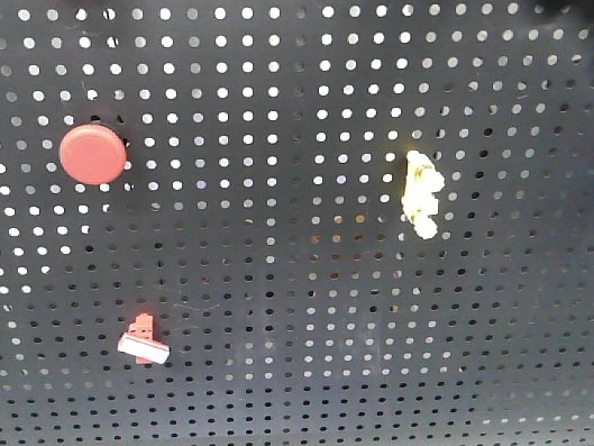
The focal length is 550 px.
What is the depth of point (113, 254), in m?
0.387
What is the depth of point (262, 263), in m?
0.402
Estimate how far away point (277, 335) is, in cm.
43.0
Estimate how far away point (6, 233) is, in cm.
37.6
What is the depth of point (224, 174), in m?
0.367
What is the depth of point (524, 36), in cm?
33.9
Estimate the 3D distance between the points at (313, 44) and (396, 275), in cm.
18.5
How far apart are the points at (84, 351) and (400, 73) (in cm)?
30.6
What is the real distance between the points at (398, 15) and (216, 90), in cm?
11.7
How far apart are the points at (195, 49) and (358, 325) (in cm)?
24.2
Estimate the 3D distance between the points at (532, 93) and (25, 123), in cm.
32.3
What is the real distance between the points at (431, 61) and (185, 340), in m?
0.268
